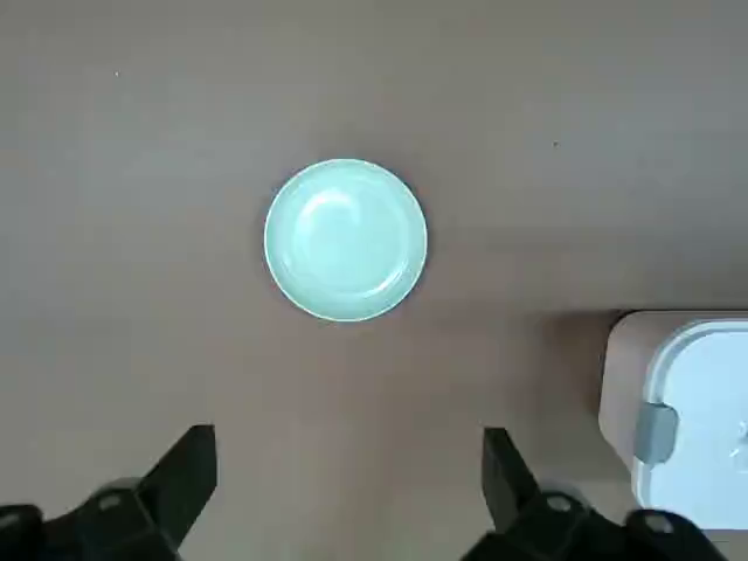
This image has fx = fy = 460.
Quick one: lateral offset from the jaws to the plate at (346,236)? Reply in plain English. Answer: Measured left/right from the fingertips, the plate at (346,236) sits 0.036 m to the left.
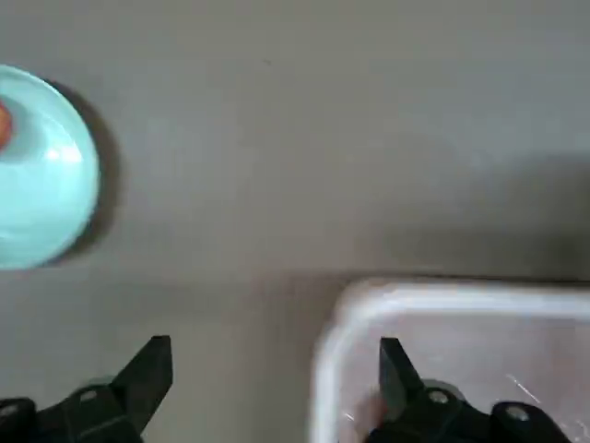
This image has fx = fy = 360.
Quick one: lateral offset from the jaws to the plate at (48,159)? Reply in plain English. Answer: Measured left/right from the fingertips, the plate at (48,159) sits 0.252 m to the left.
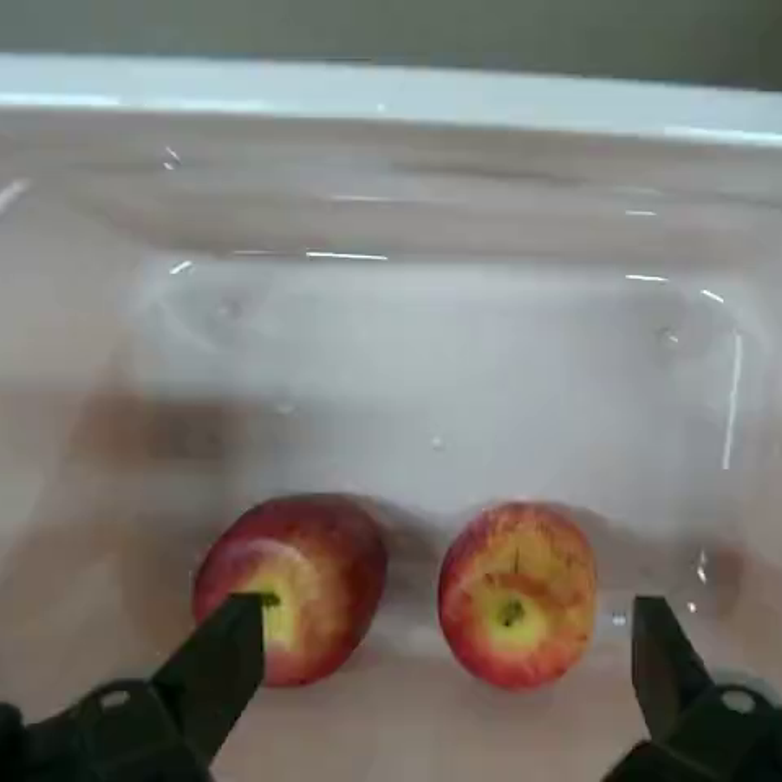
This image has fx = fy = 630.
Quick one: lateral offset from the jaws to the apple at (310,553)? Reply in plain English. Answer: Measured left/right from the fingertips, the apple at (310,553) sits 0.061 m to the left.
